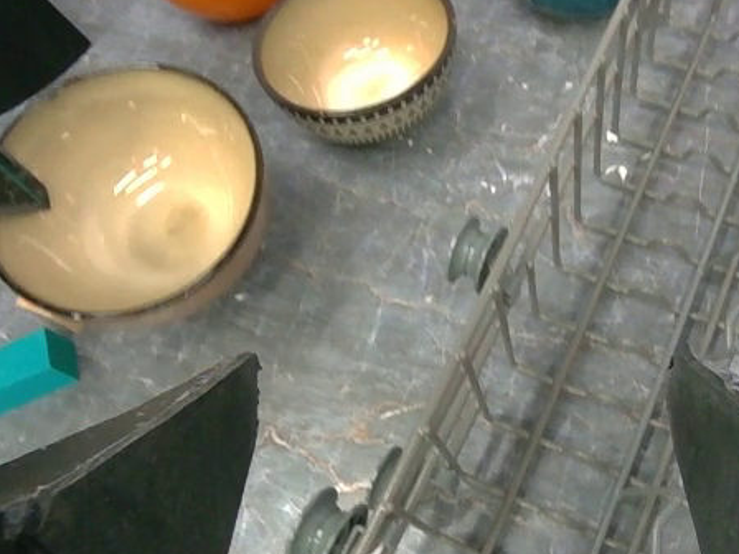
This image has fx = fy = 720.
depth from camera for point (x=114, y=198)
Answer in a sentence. Relative to the camera, point (x=114, y=198) sits at a depth of 391 millimetres.
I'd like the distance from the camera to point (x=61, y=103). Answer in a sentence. The photo places point (x=61, y=103) at a depth of 368 millimetres.
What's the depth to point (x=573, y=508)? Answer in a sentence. The scene depth at point (x=573, y=508) is 311 millimetres.
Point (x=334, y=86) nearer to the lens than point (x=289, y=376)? nope
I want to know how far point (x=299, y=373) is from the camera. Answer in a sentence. Relative to the camera, point (x=299, y=373) sits at a depth of 376 millimetres.
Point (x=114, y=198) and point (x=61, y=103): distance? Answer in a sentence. The segment joining point (x=114, y=198) and point (x=61, y=103) has a length of 52 millimetres.
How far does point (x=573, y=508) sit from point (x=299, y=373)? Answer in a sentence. In the real scene, point (x=299, y=373) and point (x=573, y=508) are separated by 153 millimetres, point to point.
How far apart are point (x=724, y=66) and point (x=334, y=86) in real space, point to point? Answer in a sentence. The distance separating point (x=724, y=66) and point (x=334, y=86) is roughly 228 millimetres.
